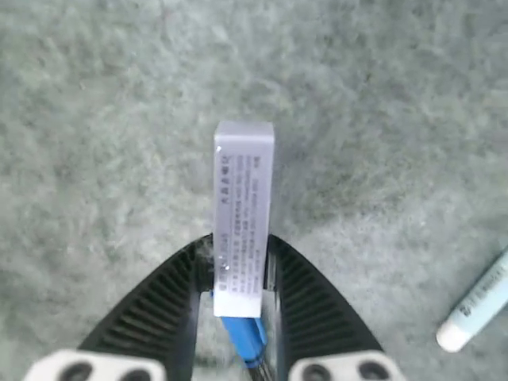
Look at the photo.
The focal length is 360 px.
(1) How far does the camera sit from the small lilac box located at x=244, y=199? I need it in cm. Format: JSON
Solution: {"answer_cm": 10.6}
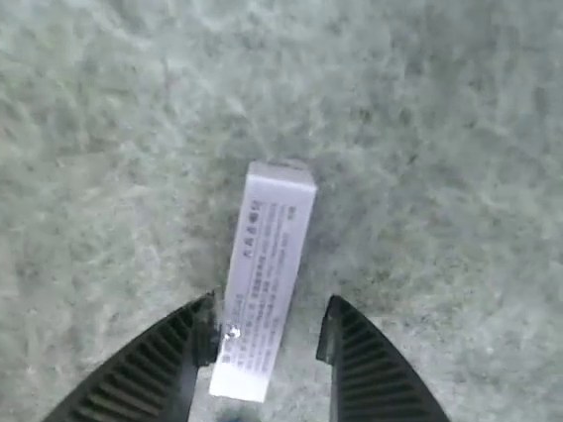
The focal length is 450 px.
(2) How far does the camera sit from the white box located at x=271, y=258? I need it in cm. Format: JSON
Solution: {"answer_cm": 11.0}
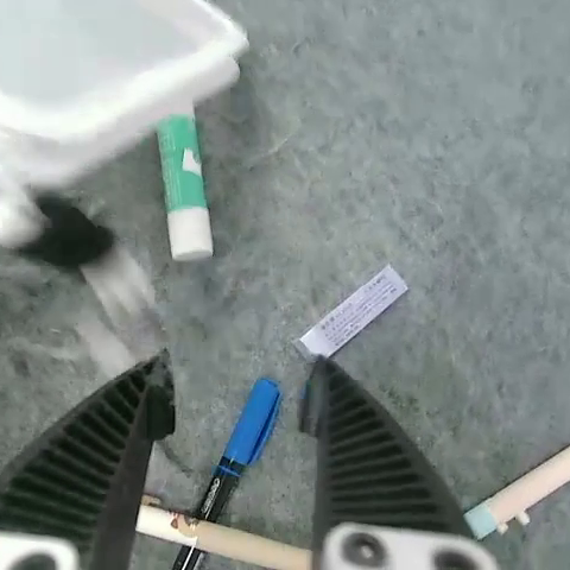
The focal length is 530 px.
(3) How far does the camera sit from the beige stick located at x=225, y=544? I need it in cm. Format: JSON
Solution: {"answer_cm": 22.0}
